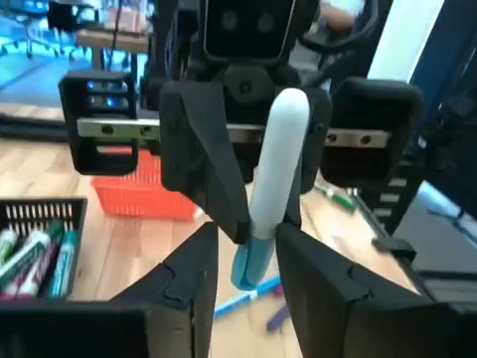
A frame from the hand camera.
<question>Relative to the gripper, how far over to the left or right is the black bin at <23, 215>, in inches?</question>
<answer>9.9 in to the left.</answer>
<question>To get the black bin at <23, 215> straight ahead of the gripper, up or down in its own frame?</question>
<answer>Down.</answer>
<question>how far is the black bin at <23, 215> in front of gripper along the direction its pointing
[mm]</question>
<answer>Approximately 254 mm.</answer>
